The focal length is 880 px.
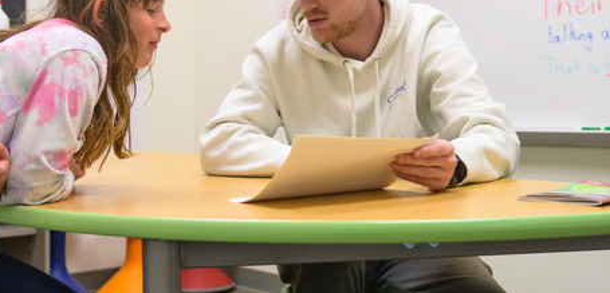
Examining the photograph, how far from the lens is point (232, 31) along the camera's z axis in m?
3.87

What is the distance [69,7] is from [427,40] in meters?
0.78

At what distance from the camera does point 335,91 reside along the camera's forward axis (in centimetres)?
189

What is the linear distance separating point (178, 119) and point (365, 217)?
3071 mm

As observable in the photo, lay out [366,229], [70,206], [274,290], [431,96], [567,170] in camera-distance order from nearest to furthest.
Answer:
[366,229] < [70,206] < [431,96] < [567,170] < [274,290]

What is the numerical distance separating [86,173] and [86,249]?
2.18 meters

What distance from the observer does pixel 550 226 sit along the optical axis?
3.31ft

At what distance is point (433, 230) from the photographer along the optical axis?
971mm

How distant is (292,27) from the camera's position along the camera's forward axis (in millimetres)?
1888

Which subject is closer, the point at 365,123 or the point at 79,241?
the point at 365,123

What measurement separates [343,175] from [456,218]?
0.82 feet

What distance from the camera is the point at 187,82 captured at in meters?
4.07

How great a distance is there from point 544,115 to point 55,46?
1.83 metres

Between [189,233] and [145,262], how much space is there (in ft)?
0.27

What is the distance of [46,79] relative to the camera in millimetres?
1219

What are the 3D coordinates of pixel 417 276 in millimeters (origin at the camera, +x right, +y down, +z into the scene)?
(204, 236, 1596)

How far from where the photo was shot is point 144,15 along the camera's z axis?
1432 mm

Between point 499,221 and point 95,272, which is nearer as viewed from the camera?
point 499,221

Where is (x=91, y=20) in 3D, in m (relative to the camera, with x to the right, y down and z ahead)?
(-0.34, -0.20, 1.39)

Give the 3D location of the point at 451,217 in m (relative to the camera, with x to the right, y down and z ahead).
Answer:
(0.17, 0.08, 1.03)

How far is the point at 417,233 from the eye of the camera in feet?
3.18

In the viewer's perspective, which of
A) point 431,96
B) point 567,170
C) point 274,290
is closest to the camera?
point 431,96

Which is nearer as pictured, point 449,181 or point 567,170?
point 449,181
